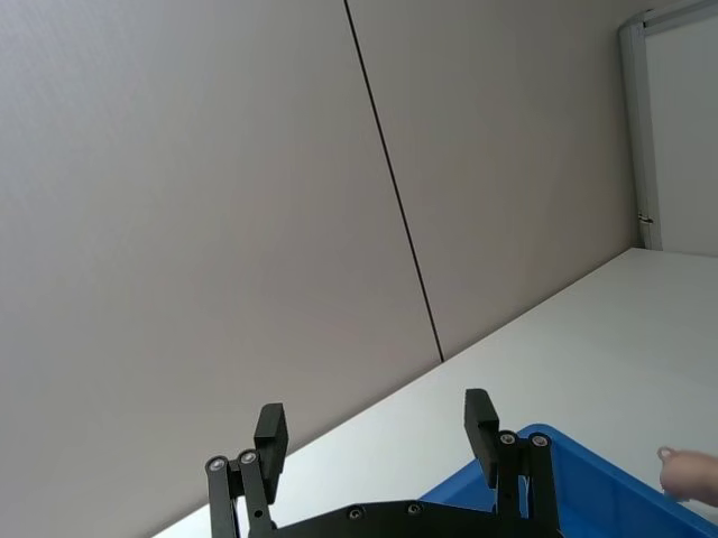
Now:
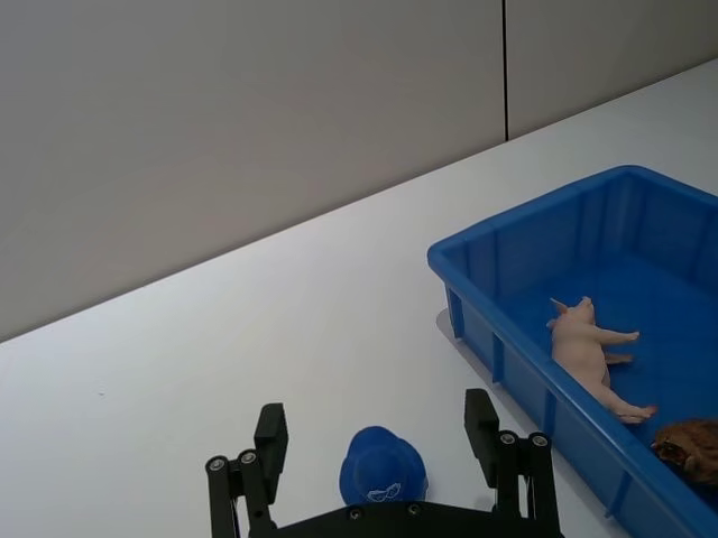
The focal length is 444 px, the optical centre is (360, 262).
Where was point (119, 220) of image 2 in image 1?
[55, 512]
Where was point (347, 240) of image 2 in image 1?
[293, 499]
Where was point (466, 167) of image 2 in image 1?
[406, 396]
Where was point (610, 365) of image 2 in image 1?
out of view
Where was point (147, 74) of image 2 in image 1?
[94, 369]
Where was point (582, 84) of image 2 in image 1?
[500, 300]
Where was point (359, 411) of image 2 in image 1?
out of view
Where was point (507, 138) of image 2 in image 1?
[442, 358]
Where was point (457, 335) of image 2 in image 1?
out of view
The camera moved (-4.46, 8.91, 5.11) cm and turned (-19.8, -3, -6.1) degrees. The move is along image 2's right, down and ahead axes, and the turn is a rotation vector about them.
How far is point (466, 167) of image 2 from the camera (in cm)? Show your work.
In image 1: (406, 396)
Lens distortion: small
Without the rotation = (406, 396) rotated by (19.8, 3, 6.1) degrees = (421, 244)
Parallax in y = 244 - 167 = 77 px
Pixels from centre = 244 - 262 = -18 px
Depth = (focal length * move down - pixels from centre * move ahead) / parallax = (444 * 8.91 - (-18) * 5.11) / 77 = (3956.04 - (-91.98)) / 77 = 4048.02 / 77 = 52.6 cm
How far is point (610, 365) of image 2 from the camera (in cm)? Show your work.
In image 1: out of view, so can't triangulate
Depth by eye: about 27.1 cm
